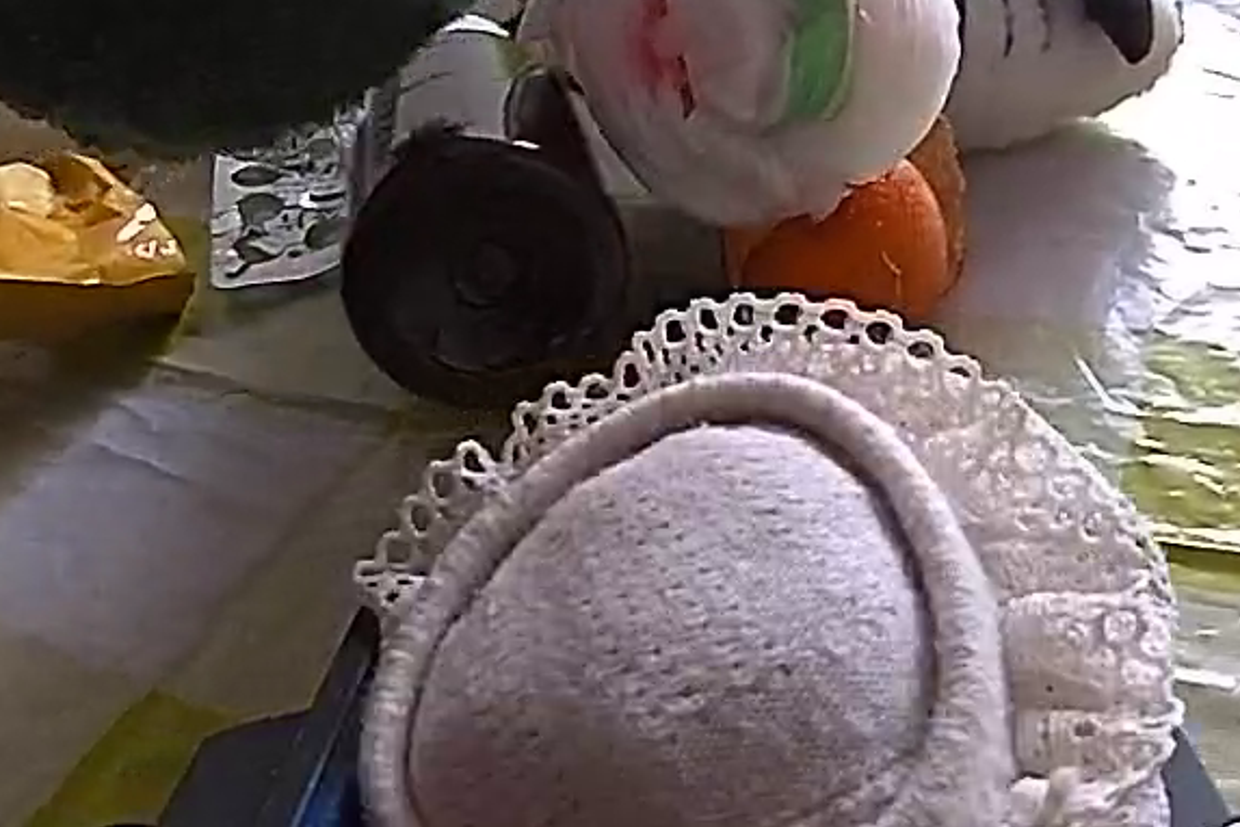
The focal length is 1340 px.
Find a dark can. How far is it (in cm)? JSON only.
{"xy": [494, 271], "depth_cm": 18.2}
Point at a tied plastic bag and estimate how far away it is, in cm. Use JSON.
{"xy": [754, 33], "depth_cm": 16.4}
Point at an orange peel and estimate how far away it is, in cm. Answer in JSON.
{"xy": [873, 239], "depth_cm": 20.1}
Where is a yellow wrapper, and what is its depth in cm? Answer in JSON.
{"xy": [18, 239], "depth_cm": 22.7}
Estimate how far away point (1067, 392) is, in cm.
19.5
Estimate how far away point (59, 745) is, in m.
0.16
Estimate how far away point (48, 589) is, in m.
0.19
